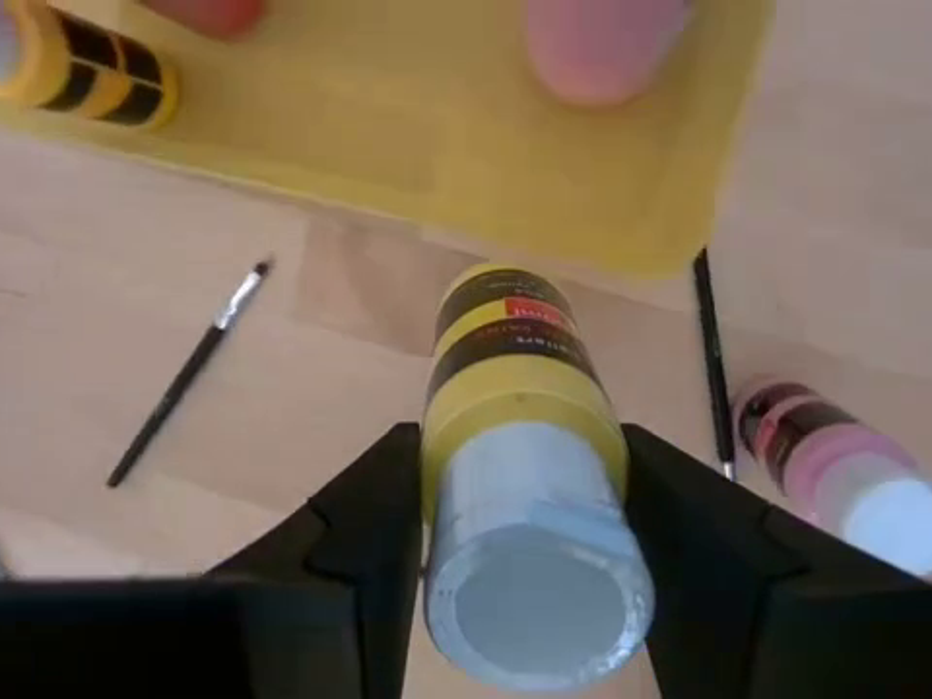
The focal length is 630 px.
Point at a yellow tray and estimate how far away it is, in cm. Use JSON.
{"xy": [428, 156], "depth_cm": 25.3}
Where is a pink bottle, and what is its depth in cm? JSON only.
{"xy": [835, 476], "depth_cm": 17.5}
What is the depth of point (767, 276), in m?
0.242
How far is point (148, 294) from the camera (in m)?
0.286
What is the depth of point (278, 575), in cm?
5.8
